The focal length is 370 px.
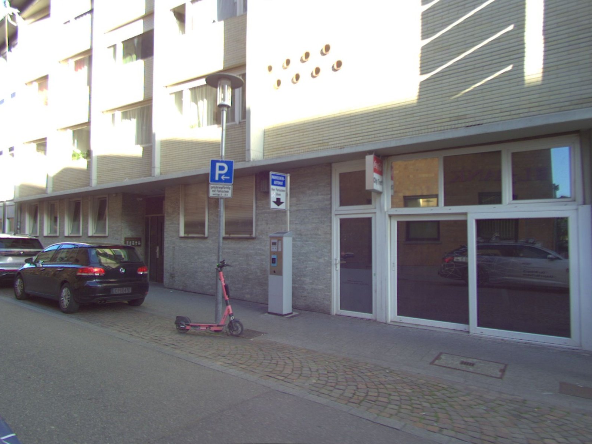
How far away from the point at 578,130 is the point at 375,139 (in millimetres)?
2931

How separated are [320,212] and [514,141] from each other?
3540mm

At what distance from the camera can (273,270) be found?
27.5ft

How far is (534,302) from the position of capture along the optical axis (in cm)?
981

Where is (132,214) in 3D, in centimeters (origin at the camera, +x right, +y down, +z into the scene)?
(-586, -25, 1286)

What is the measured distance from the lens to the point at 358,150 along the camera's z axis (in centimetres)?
677

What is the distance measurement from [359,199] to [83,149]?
1355cm

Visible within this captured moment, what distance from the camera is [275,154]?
8.24 meters

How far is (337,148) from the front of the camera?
7.01m

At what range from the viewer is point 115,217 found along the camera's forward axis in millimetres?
12737

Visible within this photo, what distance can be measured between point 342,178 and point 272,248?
2.25 metres

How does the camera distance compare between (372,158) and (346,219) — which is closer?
(372,158)

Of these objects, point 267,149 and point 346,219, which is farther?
point 267,149

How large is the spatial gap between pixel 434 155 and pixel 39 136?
17.0 meters

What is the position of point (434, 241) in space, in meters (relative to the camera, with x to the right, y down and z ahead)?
(2.41, 0.34, 6.64)

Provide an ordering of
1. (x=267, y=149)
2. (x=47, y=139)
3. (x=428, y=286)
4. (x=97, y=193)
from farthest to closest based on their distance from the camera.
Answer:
(x=47, y=139) → (x=97, y=193) → (x=267, y=149) → (x=428, y=286)

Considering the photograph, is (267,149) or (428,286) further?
(267,149)

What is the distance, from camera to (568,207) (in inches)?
222

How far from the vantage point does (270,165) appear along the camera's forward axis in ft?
25.8

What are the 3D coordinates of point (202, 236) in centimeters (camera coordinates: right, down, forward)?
(-264, 41, 1023)

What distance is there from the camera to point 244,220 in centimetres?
926

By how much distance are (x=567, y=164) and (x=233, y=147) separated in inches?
262

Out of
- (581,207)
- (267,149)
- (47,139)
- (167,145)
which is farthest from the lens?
(47,139)
